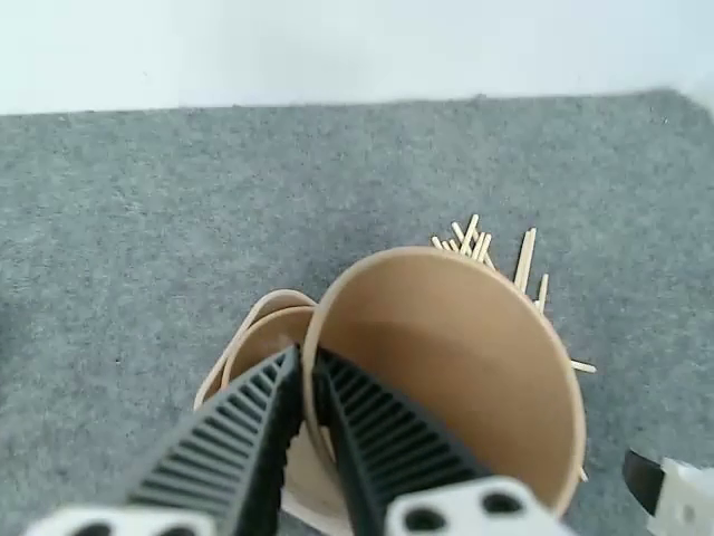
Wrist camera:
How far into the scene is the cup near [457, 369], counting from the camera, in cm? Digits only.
17.2
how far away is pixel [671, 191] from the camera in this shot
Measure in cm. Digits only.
44.4
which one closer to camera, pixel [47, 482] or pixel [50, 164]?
pixel [47, 482]
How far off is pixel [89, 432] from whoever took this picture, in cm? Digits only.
35.7
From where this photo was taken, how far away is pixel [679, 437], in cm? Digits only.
36.3
